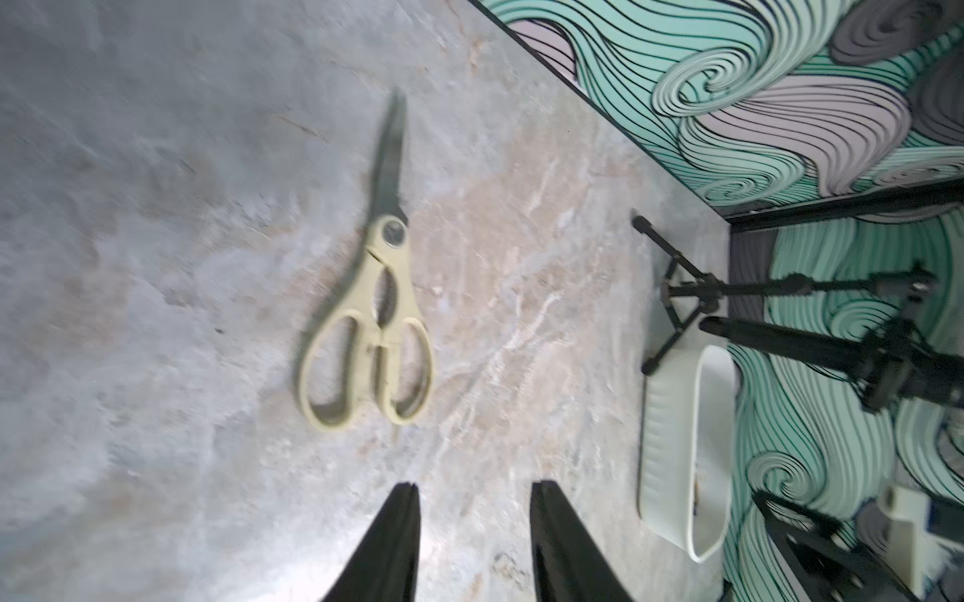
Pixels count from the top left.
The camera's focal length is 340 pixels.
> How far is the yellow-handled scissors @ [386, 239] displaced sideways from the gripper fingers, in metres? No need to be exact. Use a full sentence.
For the fingers to line up with the yellow-handled scissors @ [386, 239], the hand should shift 0.05 metres left.
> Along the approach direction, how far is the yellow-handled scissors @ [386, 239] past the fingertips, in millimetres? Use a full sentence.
The along-axis distance from the fingertips to the yellow-handled scissors @ [386, 239] works out to 140 millimetres.
